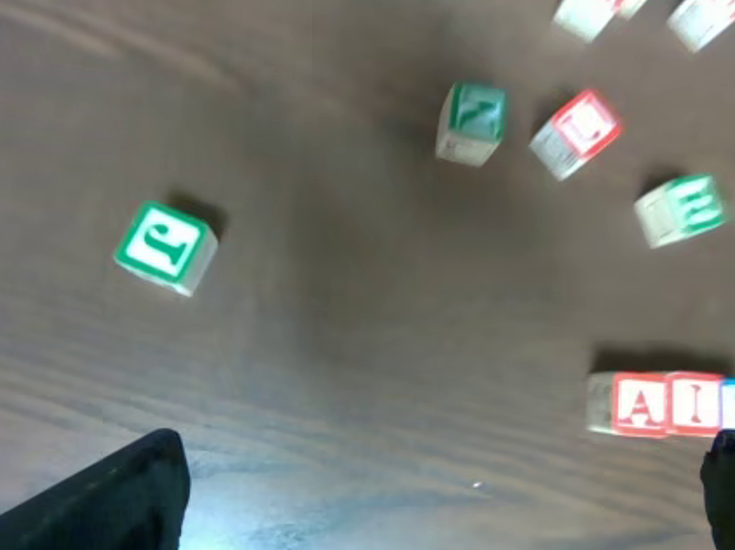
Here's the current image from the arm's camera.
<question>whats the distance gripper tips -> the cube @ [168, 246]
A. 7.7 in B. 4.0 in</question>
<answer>A</answer>
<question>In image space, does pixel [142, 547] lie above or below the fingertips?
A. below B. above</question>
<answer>A</answer>
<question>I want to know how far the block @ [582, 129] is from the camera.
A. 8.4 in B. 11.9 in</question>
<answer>B</answer>
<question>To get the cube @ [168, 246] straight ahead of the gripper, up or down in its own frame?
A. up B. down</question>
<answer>B</answer>
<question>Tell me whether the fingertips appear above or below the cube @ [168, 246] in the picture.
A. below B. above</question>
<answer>A</answer>
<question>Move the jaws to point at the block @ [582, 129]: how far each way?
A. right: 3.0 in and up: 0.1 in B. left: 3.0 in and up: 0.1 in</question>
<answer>A</answer>
